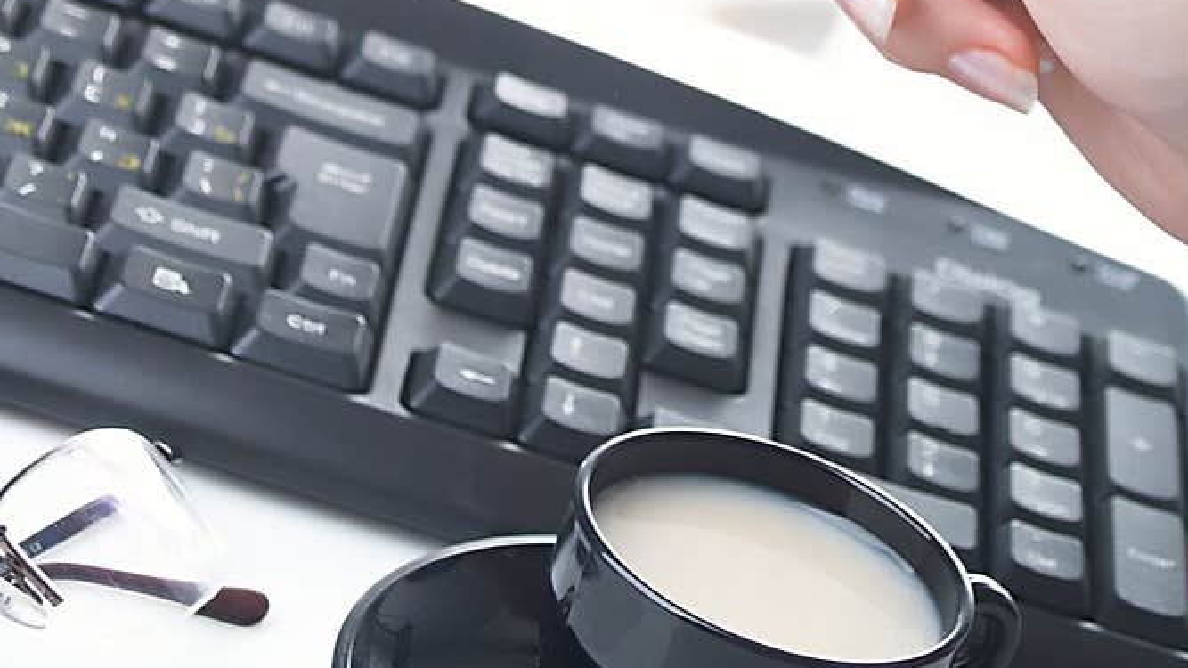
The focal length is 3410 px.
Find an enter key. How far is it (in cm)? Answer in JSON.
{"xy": [342, 191], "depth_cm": 62.9}
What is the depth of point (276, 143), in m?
0.64
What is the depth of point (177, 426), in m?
0.59
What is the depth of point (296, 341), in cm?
59.6
